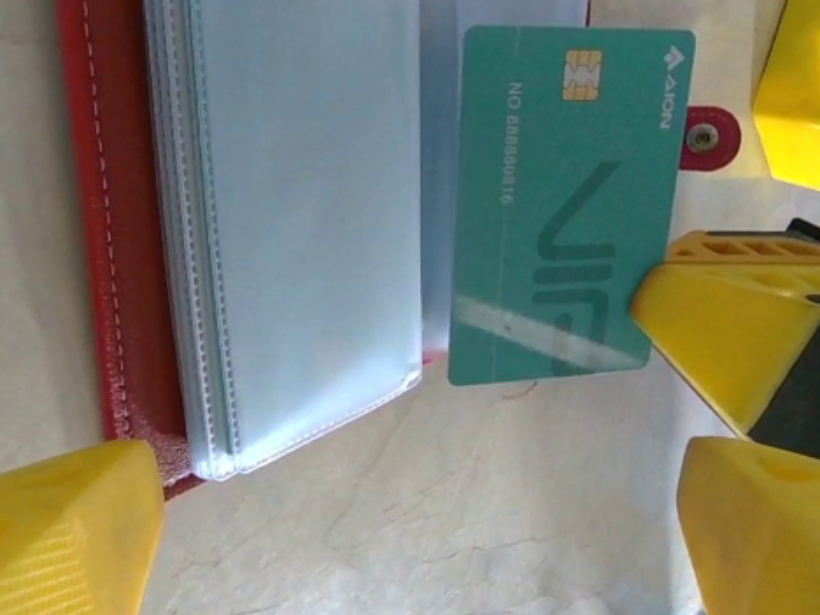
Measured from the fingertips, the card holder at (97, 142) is 7.1 centimetres away.
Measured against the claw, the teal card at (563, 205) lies right.
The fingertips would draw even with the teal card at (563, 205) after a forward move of 7.6 centimetres.
